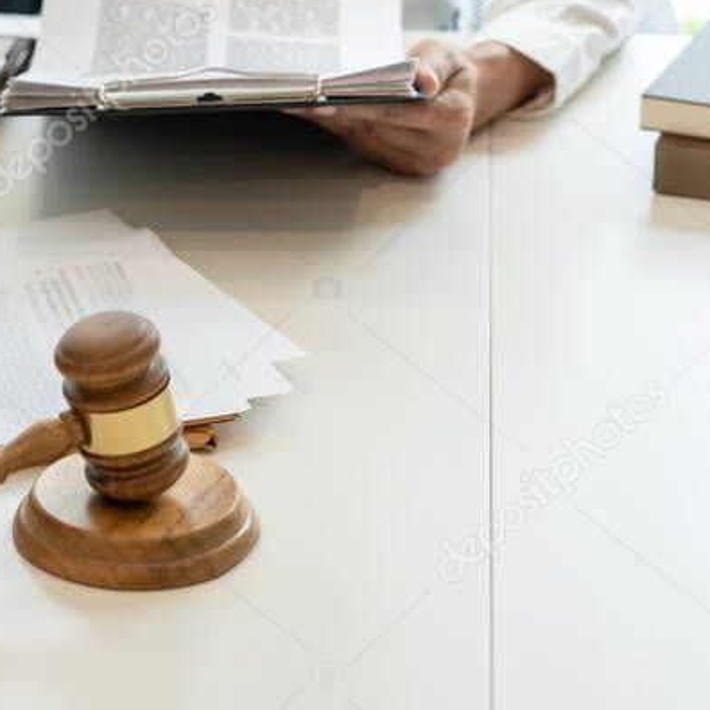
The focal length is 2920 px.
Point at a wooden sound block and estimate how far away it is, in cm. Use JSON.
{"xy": [137, 529], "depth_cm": 113.7}
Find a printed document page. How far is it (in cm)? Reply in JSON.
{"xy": [2, 348], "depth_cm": 129.0}
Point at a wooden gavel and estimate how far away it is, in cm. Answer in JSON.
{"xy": [54, 520], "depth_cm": 114.5}
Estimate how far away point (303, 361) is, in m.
1.303
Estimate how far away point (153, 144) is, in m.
1.591
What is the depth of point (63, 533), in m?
1.138
